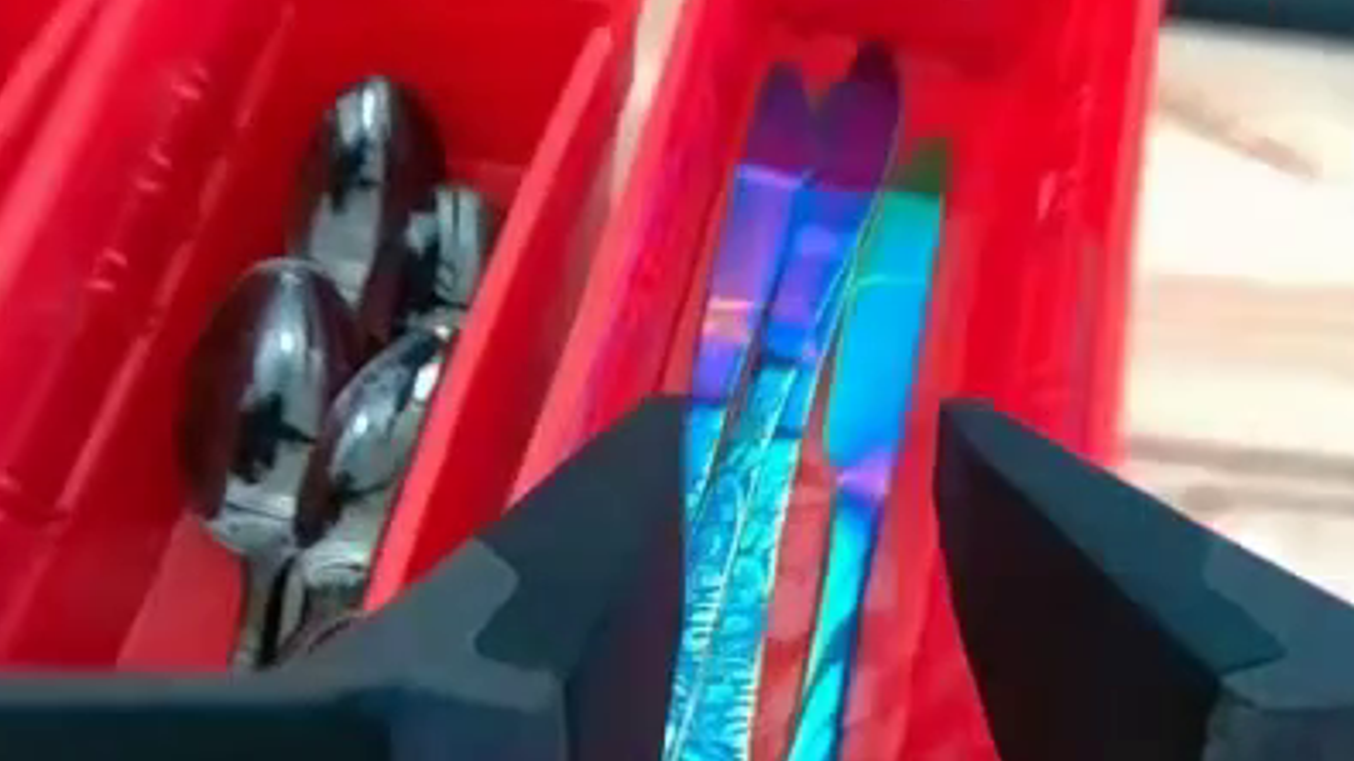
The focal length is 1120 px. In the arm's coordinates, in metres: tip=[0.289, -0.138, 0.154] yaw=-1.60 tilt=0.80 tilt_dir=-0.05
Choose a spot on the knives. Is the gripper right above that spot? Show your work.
Knives: at (790, 378)
Going straight down, the gripper lands at: (742, 641)
Error right in the picture ≈ 0.013 m
Error up in the picture ≈ 0.066 m
Picture right, in the arm's axes = (cos(yaw), sin(yaw)) = (cos(-1.60), sin(-1.60)) = (-0.029, -1.000)
Picture up, in the arm's axes = (-sin(yaw), cos(yaw)) = (1.000, -0.029)
Move = error right × picture right + error up × picture up = 0.013 × (-0.029, -1.000) + 0.066 × (1.000, -0.029) = (0.066, -0.015) m
Goal = tip + move = (0.289, -0.138) + (0.066, -0.015) = (0.355, -0.153) m
Length of the move = √(0.066² + (-0.015)²) = 0.068 m
Lined up (within 0.02 m)? 0.068 ≥ 0.02, so no
